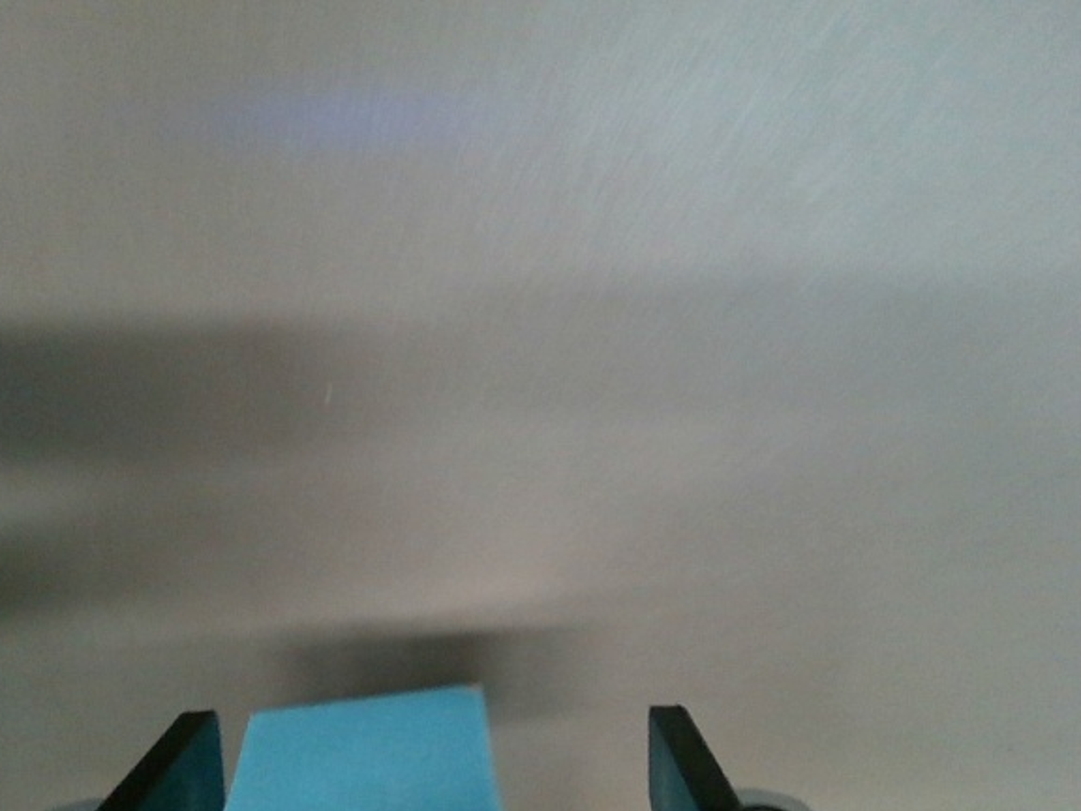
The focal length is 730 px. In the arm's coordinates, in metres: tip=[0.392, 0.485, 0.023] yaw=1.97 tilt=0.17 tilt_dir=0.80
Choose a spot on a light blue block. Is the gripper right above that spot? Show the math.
Light blue block: pixel (363, 798)
Going straight down, the gripper lands at: (439, 717)
Offset right in the picture ≈ -0.016 m
Offset up in the picture ≈ -0.005 m
Picture right, in the arm's axes = (cos(yaw), sin(yaw)) = (cos(1.97), sin(1.97)) = (-0.389, 0.921)
Picture up, in the arm's axes = (-sin(yaw), cos(yaw)) = (-0.921, -0.389)
Move = offset right · picture right + offset up · picture up = -0.016 · (-0.389, 0.921) + (-0.005) · (-0.921, -0.389) = (0.011, -0.013) m
Goal = tip + move = (0.392, 0.485) + (0.011, -0.013) = (0.403, 0.472) m
Distance to move = √(0.011² + (-0.013)²) = 0.017 m
Lined up (within 0.02 m)? 0.017 < 0.02, so yes
